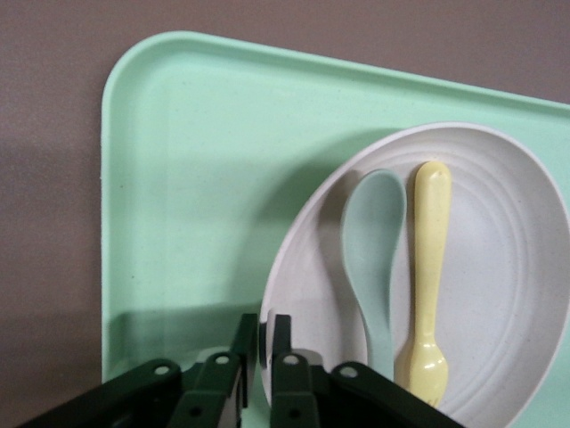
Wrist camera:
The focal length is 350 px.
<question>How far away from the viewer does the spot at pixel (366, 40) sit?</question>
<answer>0.175 meters</answer>
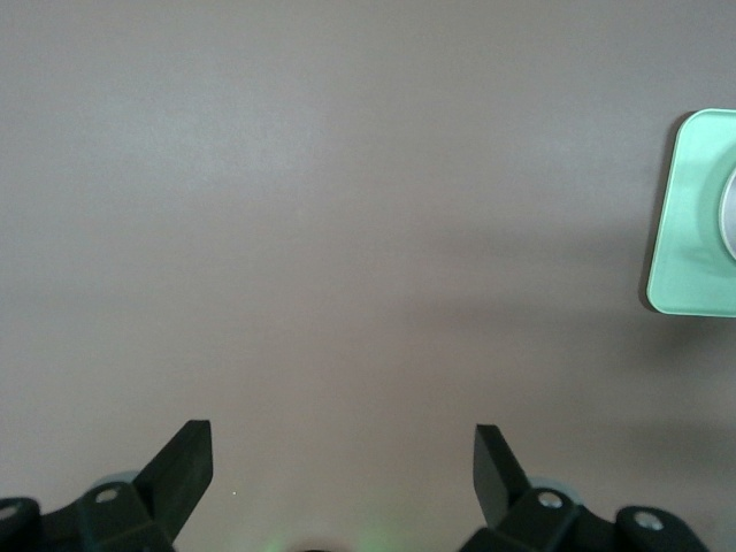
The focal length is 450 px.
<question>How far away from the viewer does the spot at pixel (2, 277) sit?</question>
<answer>0.592 meters</answer>
